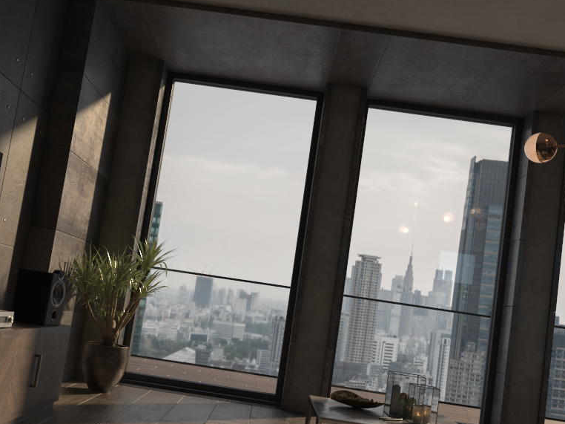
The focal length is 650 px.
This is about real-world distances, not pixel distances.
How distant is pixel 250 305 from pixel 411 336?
152 centimetres

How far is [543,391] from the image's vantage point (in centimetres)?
578

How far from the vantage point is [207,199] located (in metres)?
6.28

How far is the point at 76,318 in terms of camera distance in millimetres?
5528

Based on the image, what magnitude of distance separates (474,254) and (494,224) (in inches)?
13.4

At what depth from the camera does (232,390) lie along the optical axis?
19.6 feet

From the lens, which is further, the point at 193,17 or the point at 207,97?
the point at 207,97

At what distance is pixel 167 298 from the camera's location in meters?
6.13

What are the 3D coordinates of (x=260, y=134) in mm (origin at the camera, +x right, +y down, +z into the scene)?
(-214, -752, 6386)

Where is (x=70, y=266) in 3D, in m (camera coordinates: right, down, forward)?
(-1.71, 0.43, 5.18)

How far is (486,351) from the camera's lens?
6.12 m

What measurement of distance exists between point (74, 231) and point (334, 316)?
2.36 m

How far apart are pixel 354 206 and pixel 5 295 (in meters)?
3.23

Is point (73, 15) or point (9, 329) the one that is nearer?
point (9, 329)

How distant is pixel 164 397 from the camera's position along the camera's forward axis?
5.40 meters

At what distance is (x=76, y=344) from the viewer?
565 centimetres

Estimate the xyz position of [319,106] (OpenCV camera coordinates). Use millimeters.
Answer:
(351, -1012, 6395)

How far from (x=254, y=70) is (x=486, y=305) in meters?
3.08

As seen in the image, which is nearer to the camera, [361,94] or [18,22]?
[18,22]

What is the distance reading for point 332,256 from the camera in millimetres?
5953

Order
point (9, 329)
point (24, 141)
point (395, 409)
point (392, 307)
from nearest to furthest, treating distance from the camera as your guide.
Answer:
point (9, 329) → point (395, 409) → point (24, 141) → point (392, 307)

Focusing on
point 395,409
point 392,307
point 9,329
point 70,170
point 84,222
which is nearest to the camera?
point 9,329

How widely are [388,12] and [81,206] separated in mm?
2804
